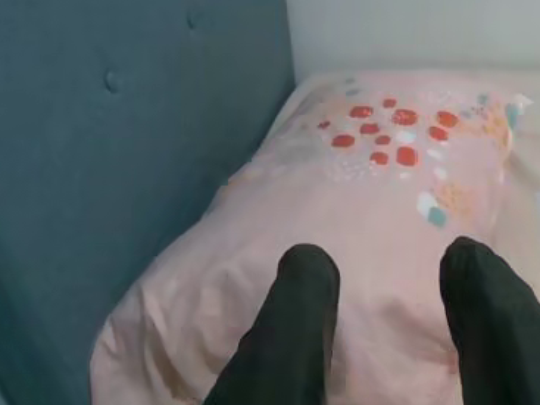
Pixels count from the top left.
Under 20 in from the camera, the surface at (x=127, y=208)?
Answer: No.
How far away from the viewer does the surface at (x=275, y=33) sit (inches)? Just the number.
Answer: 45.5
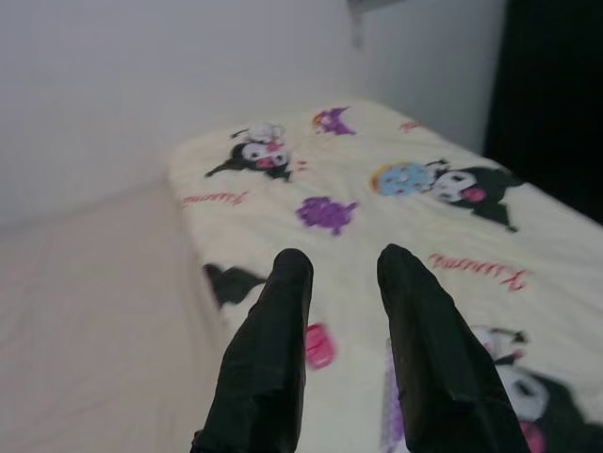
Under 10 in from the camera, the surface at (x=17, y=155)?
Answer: No.
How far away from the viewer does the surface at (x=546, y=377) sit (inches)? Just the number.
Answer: 17.6
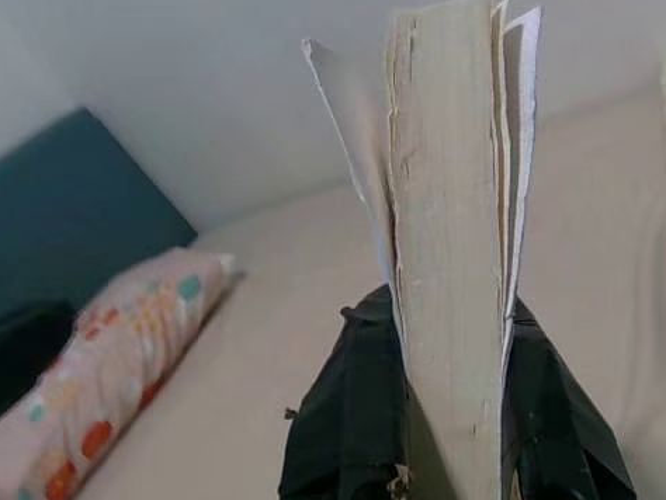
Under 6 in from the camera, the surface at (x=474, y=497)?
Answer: Yes.
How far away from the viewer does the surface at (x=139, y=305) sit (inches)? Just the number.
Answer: 41.5
